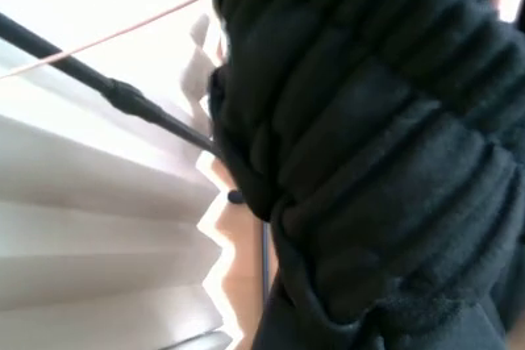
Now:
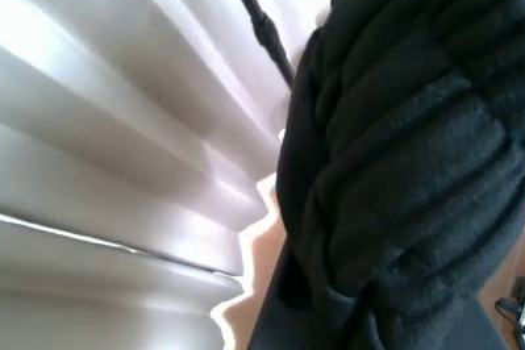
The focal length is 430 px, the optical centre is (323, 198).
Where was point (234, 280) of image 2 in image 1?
[219, 333]
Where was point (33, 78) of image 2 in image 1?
out of view
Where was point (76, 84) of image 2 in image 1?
out of view
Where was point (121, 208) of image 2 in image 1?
[60, 335]
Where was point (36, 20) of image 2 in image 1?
out of view
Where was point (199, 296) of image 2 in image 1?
out of view
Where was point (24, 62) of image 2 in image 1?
out of view
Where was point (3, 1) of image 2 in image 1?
out of view
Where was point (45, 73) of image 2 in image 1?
out of view
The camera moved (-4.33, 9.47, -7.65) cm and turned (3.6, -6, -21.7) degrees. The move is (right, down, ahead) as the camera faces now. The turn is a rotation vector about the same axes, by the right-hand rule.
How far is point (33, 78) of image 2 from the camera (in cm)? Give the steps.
Match in image 1: out of view, so can't triangulate
Depth by eye ~ 60.7 cm
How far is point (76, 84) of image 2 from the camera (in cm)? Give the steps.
Match in image 1: out of view, so can't triangulate
Depth by eye ~ 67.8 cm
